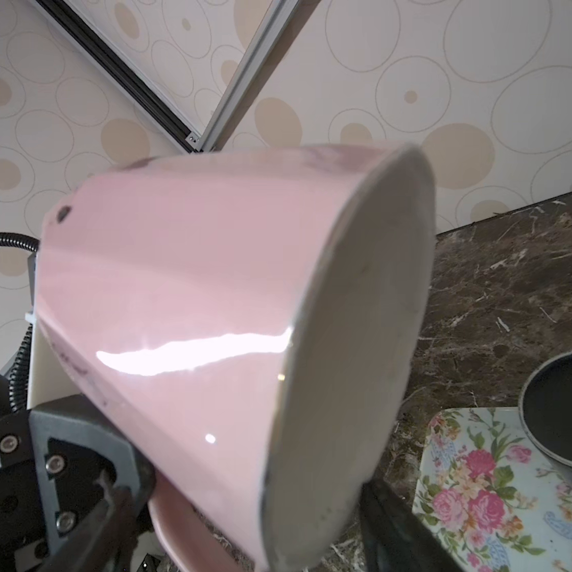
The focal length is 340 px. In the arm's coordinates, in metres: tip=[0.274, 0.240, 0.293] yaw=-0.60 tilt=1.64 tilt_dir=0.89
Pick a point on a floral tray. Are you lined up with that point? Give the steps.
Floral tray: at (497, 505)
Going straight down, the gripper lands: below the picture
Gap right in the picture ≈ 0.022 m
Gap up in the picture ≈ 0.142 m
Picture right, in the arm's axes = (cos(yaw), sin(yaw)) = (cos(-0.60), sin(-0.60)) = (0.825, -0.565)
Picture up, in the arm's axes = (-sin(yaw), cos(yaw)) = (0.565, 0.825)
Move = gap right × picture right + gap up × picture up = 0.022 × (0.825, -0.565) + 0.142 × (0.565, 0.825) = (0.098, 0.105) m
Target = tip + move = (0.274, 0.240) + (0.098, 0.105) = (0.372, 0.345) m
Distance to move = √(0.098² + 0.105²) = 0.144 m
Lined up (within 0.02 m)? 0.144 ≥ 0.02, so no
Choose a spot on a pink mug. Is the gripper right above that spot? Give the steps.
Pink mug: at (235, 275)
Going straight down, the gripper lands: below the picture
Gap right in the picture ≈ 0.044 m
Gap up in the picture ≈ -0.011 m (measured in the arm's xy plane; from this camera angle, the point appears above the landing spot)
Picture right, in the arm's axes = (cos(yaw), sin(yaw)) = (cos(-0.60), sin(-0.60)) = (0.825, -0.565)
Picture up, in the arm's axes = (-sin(yaw), cos(yaw)) = (0.565, 0.825)
Move = gap right × picture right + gap up × picture up = 0.044 × (0.825, -0.565) + (-0.011) × (0.565, 0.825) = (0.030, -0.034) m
Target = tip + move = (0.274, 0.240) + (0.030, -0.034) = (0.304, 0.206) m
Distance to move = √(0.030² + (-0.034)²) = 0.045 m
Lined up (within 0.02 m)? 0.045 ≥ 0.02, so no
